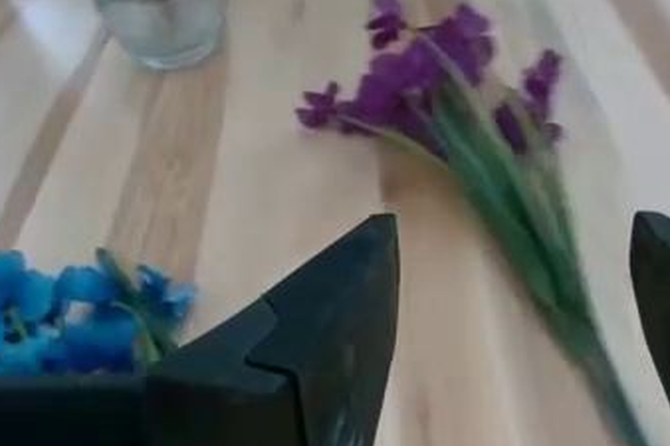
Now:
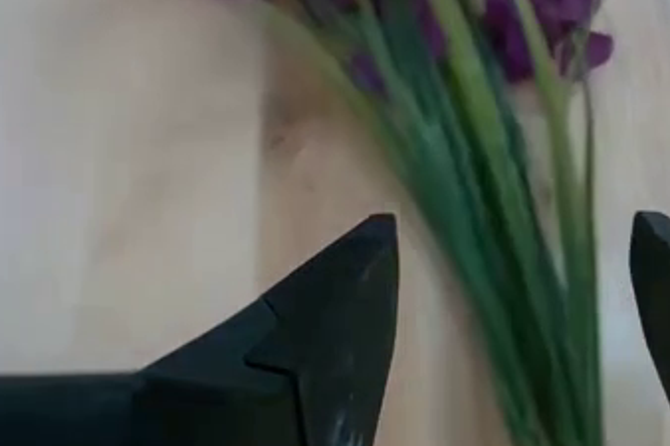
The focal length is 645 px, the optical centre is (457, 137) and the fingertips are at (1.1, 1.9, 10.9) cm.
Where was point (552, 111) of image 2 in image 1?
[542, 166]
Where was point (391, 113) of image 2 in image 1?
[454, 157]
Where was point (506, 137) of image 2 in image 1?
[522, 177]
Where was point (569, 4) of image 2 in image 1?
[536, 109]
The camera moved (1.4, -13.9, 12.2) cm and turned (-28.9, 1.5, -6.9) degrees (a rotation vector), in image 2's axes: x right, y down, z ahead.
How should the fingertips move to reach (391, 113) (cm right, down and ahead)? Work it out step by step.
Match in image 1: (454, 157)
Lens distortion: small
Corrected for the turn = (454, 157) rotated by (28.9, -1.5, 6.9) degrees = (454, -194)
Parallax in y = -194 - 113 = -307 px
Pixels from centre = -194 - 137 = -331 px
Depth = (focal length * move down - pixels from centre * move ahead) / parallax = (645 * (-13.9) - (-331) * 12.2) / (-307) = (-8965.5 - (-4038.2)) / (-307) = -4927.3 / (-307) = 16.0 cm
Right of the camera = (x - centre x) * depth / focal length = (391 - 457) * 16.0 / 645 = -1.6 cm
Down from the camera = (y - centre y) * depth / focal length = (113 - 137) * 16.0 / 645 = -0.6 cm
From the fingertips = (right, down, depth) - fingertips = (-1.6, -0.6, 16.0) - (1.1, 1.9, 10.9) = (-2.7, -2.5, 5.1) cm
If I closed now, would that point be between the fingertips? no
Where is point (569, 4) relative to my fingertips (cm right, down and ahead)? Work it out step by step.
Match in image 1: (536, 109)
Lens distortion: small
Corrected for the turn = (536, 109) rotated by (28.9, -1.5, 6.9) degrees = (556, -243)
Parallax in y = -243 - 4 = -247 px
Pixels from centre = -243 - 137 = -380 px
Depth = (focal length * move down - pixels from centre * move ahead) / parallax = (645 * (-13.9) - (-380) * 12.2) / (-247) = (-8965.5 - (-4636)) / (-247) = -4329.5 / (-247) = 17.5 cm
Right of the camera = (x - centre x) * depth / focal length = (569 - 457) * 17.5 / 645 = 3.0 cm
Down from the camera = (y - centre y) * depth / focal length = (4 - 137) * 17.5 / 645 = -3.6 cm
From the fingertips = (right, down, depth) - fingertips = (3.0, -3.6, 17.5) - (1.1, 1.9, 10.9) = (1.9, -5.5, 6.6) cm
If I closed now, would that point be between the fingertips? no
